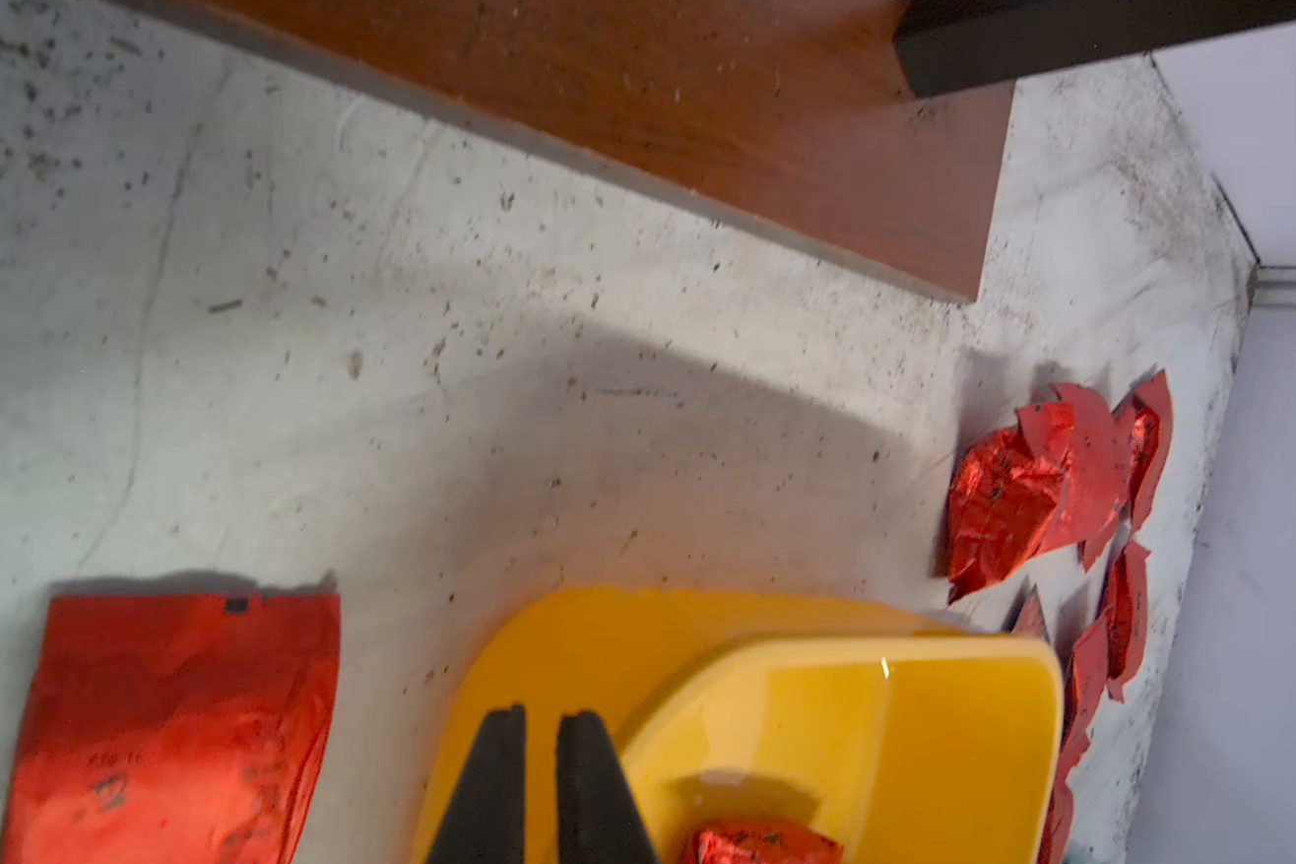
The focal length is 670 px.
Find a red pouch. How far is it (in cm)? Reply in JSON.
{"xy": [176, 719], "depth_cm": 12.5}
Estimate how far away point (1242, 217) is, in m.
0.555
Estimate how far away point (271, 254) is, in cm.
13.7
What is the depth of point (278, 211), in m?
0.137
